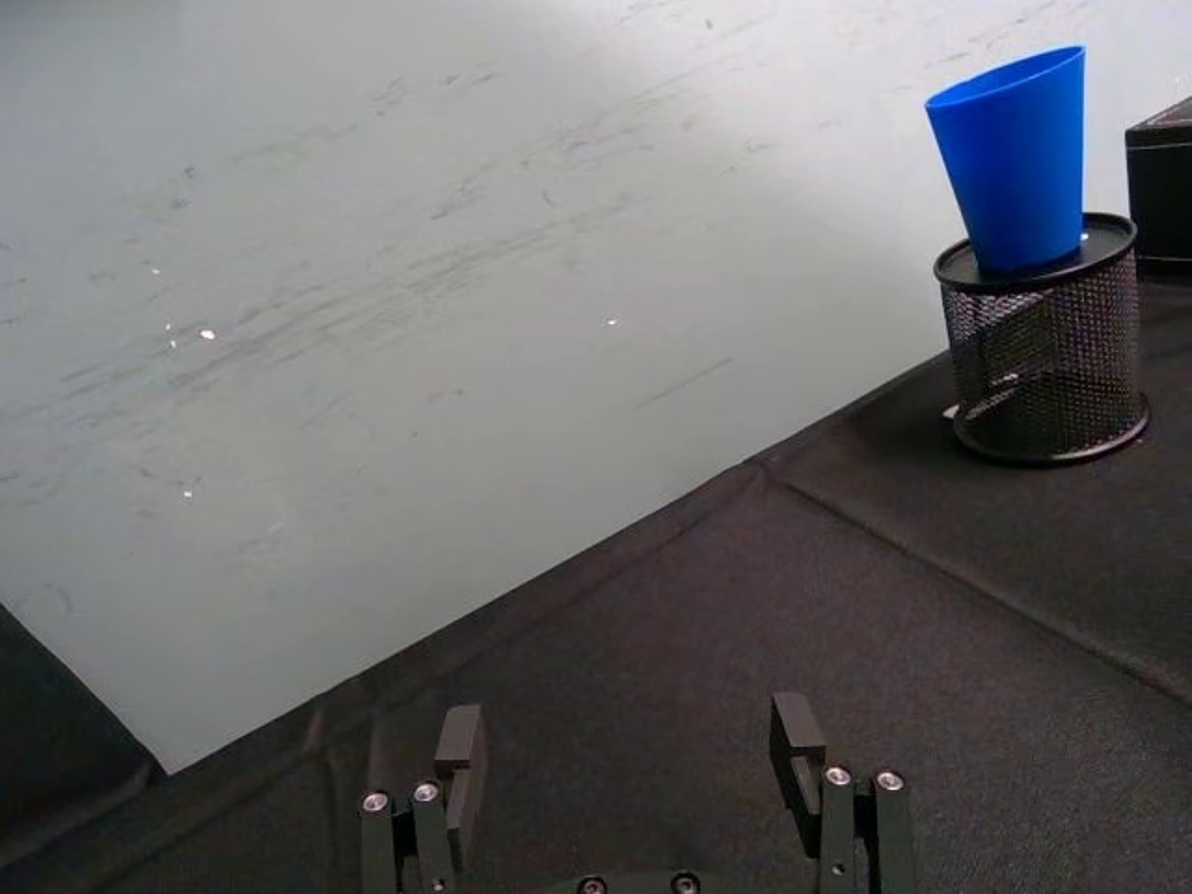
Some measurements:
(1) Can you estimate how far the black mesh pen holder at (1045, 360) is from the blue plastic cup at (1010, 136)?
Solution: 102 millimetres.
